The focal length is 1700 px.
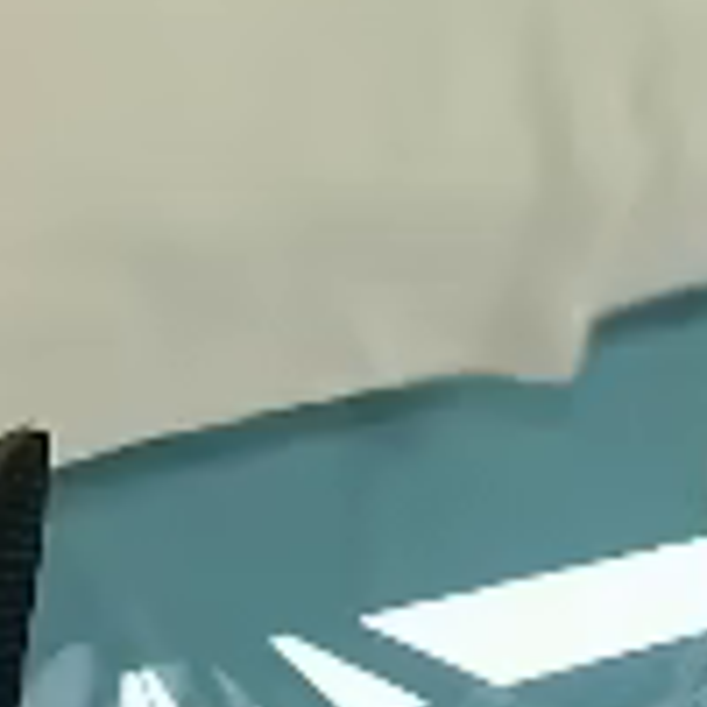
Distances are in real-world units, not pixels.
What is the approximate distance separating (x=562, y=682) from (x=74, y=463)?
0.140m

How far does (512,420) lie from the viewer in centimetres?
36.2

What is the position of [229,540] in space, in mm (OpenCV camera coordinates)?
(-24, 36, 333)

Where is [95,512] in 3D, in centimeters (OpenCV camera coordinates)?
(-4.7, 2.9, 31.6)

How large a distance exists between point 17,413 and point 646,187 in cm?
14.3

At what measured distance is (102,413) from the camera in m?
0.310

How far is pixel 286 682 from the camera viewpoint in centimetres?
35.1

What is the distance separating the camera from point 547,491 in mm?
374

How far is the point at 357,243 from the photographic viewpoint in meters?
0.327

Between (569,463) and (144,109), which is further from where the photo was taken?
(569,463)

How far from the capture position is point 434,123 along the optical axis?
1.075 feet

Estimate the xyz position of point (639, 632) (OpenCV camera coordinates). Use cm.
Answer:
(6.7, 6.6, 40.3)

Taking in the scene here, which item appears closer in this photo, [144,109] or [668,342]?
[144,109]

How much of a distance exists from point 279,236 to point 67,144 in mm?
47

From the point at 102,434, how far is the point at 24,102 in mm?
64

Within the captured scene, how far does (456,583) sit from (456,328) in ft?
0.191

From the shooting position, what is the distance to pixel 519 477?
0.368 metres

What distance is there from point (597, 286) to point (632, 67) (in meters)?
0.048

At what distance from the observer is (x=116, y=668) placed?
0.329 m

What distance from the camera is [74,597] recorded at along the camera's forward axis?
1.046 ft
